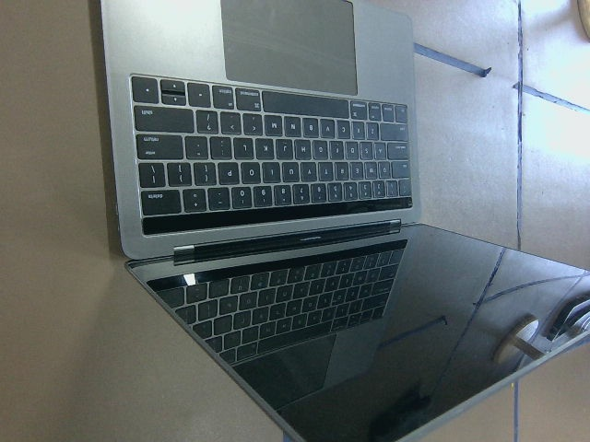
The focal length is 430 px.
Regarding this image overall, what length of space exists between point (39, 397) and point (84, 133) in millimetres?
162

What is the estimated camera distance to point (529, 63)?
0.613 m

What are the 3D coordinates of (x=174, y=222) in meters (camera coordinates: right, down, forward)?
(-0.083, -0.001, 0.294)

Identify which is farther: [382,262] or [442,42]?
[442,42]

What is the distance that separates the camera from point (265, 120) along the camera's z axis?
337mm

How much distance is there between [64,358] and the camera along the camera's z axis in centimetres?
26.2

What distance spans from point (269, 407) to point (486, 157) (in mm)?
490

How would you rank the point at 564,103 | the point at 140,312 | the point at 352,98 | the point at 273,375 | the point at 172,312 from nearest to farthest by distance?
the point at 273,375 < the point at 172,312 < the point at 140,312 < the point at 352,98 < the point at 564,103

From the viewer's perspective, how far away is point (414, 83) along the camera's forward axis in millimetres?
445

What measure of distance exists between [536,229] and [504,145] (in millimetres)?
146

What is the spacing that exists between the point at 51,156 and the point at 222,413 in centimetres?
21.9

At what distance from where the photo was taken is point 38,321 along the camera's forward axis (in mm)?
254

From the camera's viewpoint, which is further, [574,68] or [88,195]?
[574,68]

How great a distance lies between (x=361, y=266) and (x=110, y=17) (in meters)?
0.233

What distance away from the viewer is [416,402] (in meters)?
0.161

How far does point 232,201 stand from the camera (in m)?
0.321

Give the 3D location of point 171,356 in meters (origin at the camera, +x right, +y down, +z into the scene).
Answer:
(-0.088, 0.094, 0.303)

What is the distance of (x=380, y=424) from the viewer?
148 mm

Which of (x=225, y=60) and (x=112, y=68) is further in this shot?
(x=225, y=60)

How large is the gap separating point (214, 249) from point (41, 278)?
110 mm

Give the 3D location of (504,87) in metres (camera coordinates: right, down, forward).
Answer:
(0.279, -0.181, 0.572)

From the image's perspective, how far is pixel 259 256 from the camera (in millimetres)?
317

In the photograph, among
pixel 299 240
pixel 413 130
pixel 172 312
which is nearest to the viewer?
pixel 172 312
